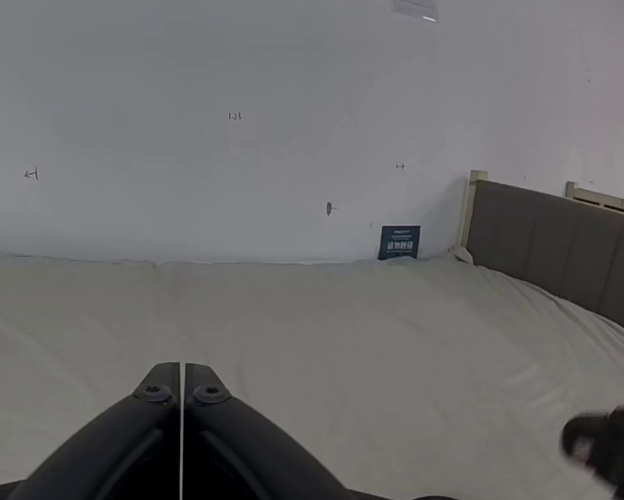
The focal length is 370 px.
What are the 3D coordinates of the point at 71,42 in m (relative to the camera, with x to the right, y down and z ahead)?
(-0.679, -0.619, 0.823)

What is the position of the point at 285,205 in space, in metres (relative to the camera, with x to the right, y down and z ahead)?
(-0.085, -0.142, 1.219)

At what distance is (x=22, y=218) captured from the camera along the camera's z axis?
0.919 meters

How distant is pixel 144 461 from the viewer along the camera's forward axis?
68mm

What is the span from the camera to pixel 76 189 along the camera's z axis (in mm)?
961

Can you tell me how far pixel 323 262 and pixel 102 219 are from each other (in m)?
0.757

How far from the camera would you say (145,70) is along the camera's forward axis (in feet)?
3.072

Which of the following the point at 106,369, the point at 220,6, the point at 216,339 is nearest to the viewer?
the point at 106,369

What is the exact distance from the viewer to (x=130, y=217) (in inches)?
41.24

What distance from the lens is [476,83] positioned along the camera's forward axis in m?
1.375

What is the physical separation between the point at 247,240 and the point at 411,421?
0.804 metres

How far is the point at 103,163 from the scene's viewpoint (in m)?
0.970

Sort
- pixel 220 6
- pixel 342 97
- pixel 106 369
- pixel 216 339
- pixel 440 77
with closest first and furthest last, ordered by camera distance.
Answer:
pixel 106 369 < pixel 216 339 < pixel 220 6 < pixel 342 97 < pixel 440 77

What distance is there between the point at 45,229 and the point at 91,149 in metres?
0.306

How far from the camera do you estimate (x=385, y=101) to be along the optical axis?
1246 mm

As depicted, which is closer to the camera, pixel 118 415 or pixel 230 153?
pixel 118 415

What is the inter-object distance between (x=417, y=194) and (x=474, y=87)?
0.507 metres

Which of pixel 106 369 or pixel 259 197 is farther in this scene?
pixel 259 197

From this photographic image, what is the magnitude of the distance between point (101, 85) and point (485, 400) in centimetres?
122.6

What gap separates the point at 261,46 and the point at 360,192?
585mm

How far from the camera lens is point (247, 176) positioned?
3.757ft

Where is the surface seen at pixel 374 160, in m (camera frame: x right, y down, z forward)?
(0.228, -0.301, 1.292)

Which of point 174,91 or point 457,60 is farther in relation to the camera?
point 457,60
